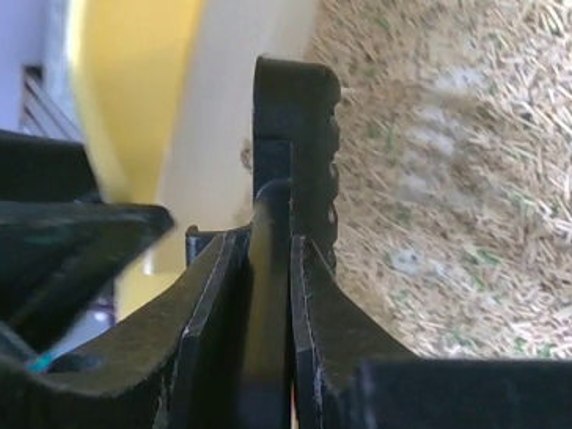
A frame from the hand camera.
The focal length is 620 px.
Tell me the distance from the viewpoint to pixel (x=131, y=68).
Answer:
22.5 cm
What's the as-the-crow-flies distance from pixel (x=223, y=68) to pixel (x=79, y=360)?
Answer:
19.4 cm
Tell me: pixel (x=458, y=222) or pixel (x=63, y=27), which is nearer the camera?
Answer:
pixel (x=458, y=222)
From the viewpoint of this shot, is pixel (x=110, y=352) under 3 cm away?
Answer:
no
Distance from pixel (x=110, y=352) to pixel (x=131, y=68)?
Answer:
16.4 cm
What's the distance from my viewpoint to pixel (x=79, y=360)?
Answer:
7.7 cm
How far from the camera would you say pixel (x=223, y=68) is?
Answer:
25.5 cm
How far are pixel (x=451, y=49) and pixel (x=458, y=222) from each other?
Answer:
7.7 cm
